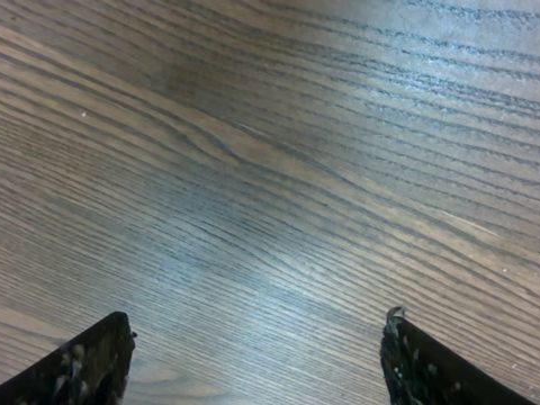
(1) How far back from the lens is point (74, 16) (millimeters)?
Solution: 150 millimeters
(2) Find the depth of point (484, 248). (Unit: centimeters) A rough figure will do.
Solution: 18 centimeters
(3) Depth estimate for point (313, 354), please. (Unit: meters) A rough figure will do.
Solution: 0.21 meters
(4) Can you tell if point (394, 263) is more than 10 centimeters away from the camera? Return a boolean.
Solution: true
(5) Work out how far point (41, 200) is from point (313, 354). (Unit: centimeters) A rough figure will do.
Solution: 17 centimeters
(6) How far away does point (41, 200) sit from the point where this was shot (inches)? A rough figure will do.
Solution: 7 inches
